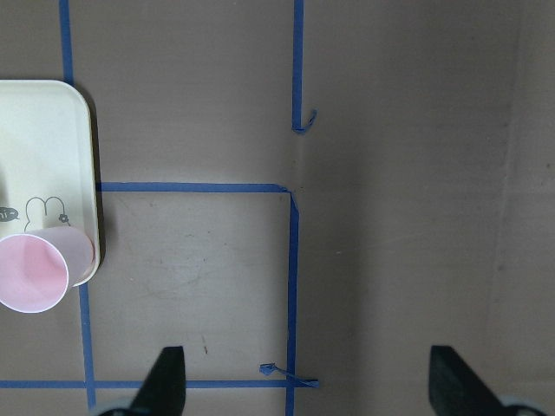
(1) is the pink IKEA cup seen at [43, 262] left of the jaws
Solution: yes
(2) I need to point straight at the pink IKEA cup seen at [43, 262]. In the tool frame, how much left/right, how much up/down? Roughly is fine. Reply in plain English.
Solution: The sideways and vertical offset from the gripper's axis to the pink IKEA cup seen at [43, 262] is 0.28 metres left and 0.03 metres down.
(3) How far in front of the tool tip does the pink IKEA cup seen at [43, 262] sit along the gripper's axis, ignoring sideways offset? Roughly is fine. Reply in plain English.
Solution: To be level with the pink IKEA cup seen at [43, 262], the gripper must still advance 0.28 metres.
